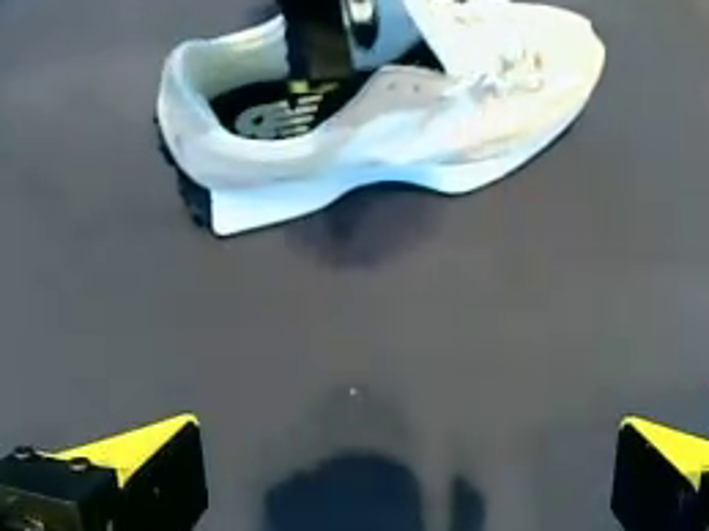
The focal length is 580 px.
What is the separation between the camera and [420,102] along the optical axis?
0.941 ft

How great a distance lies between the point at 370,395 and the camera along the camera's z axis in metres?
0.34

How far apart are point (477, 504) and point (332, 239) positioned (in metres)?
0.19

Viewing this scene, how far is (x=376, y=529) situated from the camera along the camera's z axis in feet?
1.03

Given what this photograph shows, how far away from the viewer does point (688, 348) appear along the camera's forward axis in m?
0.34

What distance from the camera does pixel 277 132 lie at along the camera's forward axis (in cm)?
33.6

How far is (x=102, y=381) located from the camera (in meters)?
0.34

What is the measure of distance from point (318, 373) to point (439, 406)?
0.07 metres

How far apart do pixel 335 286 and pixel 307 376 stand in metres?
0.06

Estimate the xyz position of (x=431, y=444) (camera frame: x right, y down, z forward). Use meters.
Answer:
(0.044, 0.107, 0.328)

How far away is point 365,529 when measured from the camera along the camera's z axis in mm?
315

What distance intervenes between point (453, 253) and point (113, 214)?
228 millimetres

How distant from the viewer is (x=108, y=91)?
0.40 metres

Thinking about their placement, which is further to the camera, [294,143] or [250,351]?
[250,351]

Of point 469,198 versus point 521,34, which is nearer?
point 521,34

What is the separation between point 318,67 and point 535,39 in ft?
0.63

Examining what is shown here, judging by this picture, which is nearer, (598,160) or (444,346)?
(444,346)

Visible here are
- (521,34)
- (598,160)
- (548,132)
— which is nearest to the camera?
(521,34)

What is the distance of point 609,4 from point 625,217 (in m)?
0.20

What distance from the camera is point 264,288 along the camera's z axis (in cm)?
35.4

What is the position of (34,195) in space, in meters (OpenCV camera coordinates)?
(-0.235, -0.046, 0.373)

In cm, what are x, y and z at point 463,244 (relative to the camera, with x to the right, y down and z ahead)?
(6.9, -1.3, 36.0)

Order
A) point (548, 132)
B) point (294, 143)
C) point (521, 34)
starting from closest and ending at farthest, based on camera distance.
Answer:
point (294, 143), point (521, 34), point (548, 132)
